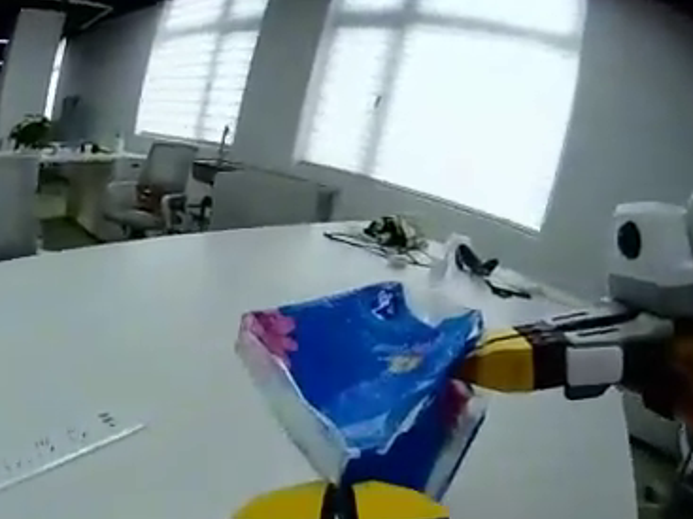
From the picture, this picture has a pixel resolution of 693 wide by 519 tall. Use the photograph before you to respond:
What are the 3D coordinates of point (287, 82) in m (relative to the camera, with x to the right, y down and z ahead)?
(-0.429, -1.343, 2.766)

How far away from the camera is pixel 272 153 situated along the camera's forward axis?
9.505 feet

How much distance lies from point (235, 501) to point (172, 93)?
4095mm

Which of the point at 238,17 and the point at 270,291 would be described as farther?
the point at 238,17

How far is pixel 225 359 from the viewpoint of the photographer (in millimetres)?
534

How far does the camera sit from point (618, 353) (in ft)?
0.558

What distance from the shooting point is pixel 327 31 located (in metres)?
2.571

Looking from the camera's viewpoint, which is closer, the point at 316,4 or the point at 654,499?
the point at 654,499

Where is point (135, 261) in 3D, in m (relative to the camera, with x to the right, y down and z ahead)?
(-0.469, -0.006, 0.799)

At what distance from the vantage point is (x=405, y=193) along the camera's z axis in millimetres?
2413

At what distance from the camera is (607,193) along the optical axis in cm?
178.5

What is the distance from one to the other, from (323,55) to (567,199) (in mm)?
1900

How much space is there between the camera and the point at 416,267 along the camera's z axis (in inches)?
51.76

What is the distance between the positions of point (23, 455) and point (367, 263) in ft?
3.414

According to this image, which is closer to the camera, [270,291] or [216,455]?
[216,455]

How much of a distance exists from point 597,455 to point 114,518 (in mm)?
640

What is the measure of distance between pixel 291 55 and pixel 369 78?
68.6 centimetres

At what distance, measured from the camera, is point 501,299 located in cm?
119.7

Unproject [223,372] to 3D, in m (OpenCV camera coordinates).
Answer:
(-0.165, 0.149, 0.500)

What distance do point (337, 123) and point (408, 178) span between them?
2.178ft

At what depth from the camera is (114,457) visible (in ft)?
1.002

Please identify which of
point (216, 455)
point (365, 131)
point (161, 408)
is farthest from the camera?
point (365, 131)

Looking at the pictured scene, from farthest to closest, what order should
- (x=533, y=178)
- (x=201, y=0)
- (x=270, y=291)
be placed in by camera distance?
(x=201, y=0) → (x=533, y=178) → (x=270, y=291)
